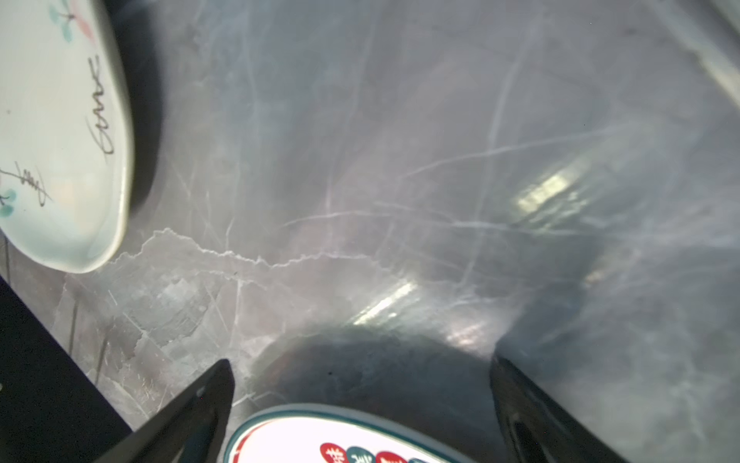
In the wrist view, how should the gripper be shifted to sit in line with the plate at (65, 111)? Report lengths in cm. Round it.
Adjust 15 centimetres left and 8 centimetres up.

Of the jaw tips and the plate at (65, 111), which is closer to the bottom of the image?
The jaw tips are closer to the bottom edge than the plate at (65, 111).

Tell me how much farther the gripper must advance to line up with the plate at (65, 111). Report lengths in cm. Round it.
Approximately 8 centimetres.

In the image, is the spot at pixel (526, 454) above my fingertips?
No.

